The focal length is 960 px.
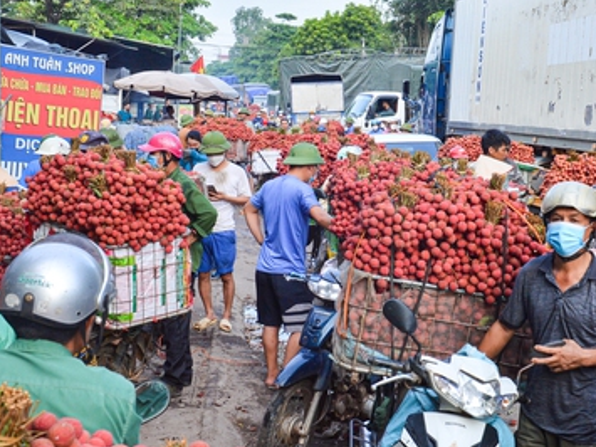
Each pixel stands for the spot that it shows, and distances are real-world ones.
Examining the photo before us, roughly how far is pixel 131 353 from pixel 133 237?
123cm

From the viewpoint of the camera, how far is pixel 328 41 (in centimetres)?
6637

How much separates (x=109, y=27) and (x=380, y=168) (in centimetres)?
3224

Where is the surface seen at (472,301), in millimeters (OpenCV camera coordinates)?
(890, 398, 4812)

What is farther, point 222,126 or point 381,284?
point 222,126

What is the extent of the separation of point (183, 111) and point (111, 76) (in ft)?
22.3

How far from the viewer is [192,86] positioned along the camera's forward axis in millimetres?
27470

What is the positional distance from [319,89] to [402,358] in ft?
106

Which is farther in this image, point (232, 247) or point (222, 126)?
point (222, 126)

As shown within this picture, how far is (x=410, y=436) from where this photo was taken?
390 centimetres

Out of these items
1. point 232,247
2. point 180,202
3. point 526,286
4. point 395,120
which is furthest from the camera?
point 395,120

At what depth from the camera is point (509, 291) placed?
15.7 feet

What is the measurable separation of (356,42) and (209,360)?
57056mm

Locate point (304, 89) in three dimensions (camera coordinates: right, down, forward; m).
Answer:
(0.28, -5.02, 36.43)

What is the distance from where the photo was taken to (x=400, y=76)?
4581 cm

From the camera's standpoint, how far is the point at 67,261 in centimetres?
312

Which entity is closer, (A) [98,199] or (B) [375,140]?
(A) [98,199]

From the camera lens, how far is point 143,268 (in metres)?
6.69

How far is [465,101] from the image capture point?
23.7 metres

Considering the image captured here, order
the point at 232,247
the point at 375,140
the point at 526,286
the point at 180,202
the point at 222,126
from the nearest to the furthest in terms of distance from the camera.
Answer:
the point at 526,286 → the point at 180,202 → the point at 232,247 → the point at 375,140 → the point at 222,126

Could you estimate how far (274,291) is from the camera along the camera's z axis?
7536 mm

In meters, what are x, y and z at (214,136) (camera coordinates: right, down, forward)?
(-0.86, -0.89, 10.02)

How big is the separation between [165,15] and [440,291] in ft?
140
